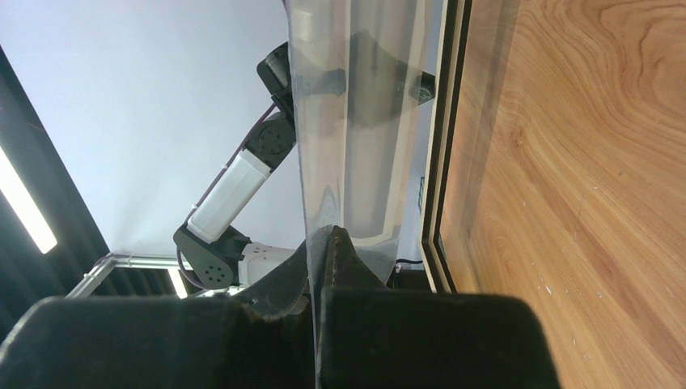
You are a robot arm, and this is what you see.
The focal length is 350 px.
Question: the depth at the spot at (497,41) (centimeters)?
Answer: It's roughly 34.1 cm from the lens.

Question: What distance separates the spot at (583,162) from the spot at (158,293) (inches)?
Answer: approx 152.6 in

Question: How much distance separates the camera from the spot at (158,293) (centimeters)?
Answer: The depth is 340.7 cm.

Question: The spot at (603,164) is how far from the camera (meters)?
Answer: Estimated at 0.182 m.

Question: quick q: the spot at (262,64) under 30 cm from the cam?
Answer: No.

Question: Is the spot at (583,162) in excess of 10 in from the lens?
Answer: No.

